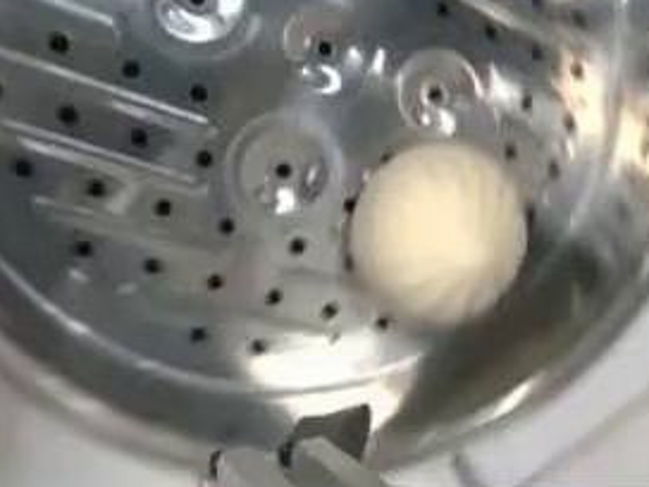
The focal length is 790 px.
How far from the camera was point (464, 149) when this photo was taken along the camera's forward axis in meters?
0.321

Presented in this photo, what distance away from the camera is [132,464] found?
491 mm

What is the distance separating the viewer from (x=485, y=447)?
541 millimetres

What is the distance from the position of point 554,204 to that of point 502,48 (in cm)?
7.2

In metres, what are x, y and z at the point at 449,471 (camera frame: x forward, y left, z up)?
(0.537, -0.086, -0.157)

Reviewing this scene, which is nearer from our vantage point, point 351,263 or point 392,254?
point 392,254

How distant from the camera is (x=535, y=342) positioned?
1.005ft

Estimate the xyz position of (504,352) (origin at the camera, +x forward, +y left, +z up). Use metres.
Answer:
(0.310, -0.072, -0.044)

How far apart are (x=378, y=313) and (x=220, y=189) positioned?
3.34 inches

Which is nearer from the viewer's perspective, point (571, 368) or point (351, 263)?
point (571, 368)

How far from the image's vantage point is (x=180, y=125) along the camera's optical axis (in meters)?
0.317

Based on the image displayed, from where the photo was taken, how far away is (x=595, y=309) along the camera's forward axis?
0.985 feet

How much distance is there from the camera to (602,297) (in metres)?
0.302

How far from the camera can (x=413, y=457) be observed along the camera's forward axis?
0.286m

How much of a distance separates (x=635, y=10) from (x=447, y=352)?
0.168m

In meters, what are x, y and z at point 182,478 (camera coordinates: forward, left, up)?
(0.498, 0.081, -0.140)

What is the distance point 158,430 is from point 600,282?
0.173 metres

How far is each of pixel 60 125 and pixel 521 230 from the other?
178 millimetres

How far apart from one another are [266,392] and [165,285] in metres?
0.061

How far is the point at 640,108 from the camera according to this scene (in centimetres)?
32.0
